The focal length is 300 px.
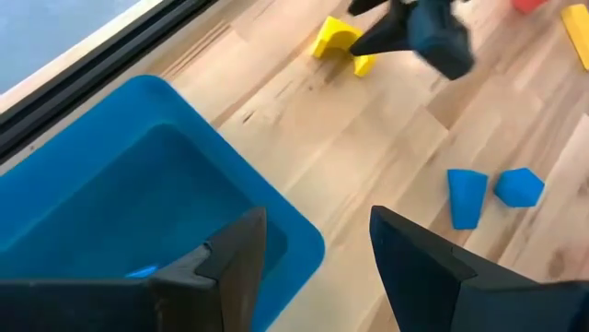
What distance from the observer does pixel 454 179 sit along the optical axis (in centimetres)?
31.8

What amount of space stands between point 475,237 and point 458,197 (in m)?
0.051

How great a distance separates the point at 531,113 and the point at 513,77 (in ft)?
0.172

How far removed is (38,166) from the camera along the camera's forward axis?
195mm

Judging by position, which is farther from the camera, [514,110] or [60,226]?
[514,110]

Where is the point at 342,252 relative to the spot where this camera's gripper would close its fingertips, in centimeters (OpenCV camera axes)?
(3.5, 6.2, 18.0)

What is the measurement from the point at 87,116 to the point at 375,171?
9.91 inches

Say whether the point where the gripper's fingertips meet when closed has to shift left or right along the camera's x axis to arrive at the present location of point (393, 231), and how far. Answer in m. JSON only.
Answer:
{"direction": "right", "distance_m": 0.018}

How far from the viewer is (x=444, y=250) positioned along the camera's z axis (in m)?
0.072

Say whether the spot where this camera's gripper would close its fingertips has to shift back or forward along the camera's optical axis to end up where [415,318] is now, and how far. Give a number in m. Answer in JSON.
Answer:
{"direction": "back", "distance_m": 0.033}

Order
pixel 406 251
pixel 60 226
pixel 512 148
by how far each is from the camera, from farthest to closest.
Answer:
pixel 512 148 > pixel 60 226 > pixel 406 251

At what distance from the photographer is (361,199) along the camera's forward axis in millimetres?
303

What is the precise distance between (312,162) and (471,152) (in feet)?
0.630

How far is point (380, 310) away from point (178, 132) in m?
0.256

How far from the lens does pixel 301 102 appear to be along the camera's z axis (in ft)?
1.006

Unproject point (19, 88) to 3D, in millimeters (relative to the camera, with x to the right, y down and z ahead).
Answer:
(-226, -65, 242)

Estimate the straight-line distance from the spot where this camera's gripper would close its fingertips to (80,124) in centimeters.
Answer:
18.4

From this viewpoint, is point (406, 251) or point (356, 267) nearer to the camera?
point (406, 251)

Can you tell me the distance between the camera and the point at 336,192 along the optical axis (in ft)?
0.979

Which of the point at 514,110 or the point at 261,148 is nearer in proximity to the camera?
the point at 261,148

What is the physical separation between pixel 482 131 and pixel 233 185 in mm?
296

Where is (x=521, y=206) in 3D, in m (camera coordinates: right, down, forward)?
(0.247, 0.041, 0.324)

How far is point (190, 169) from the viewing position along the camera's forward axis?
0.887ft

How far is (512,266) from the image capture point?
1.072ft

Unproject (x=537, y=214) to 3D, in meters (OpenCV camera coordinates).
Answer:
(0.284, 0.054, 0.347)

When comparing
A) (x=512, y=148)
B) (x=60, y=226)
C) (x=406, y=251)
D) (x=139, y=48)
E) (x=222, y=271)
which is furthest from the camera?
(x=512, y=148)

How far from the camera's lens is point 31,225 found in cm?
23.4
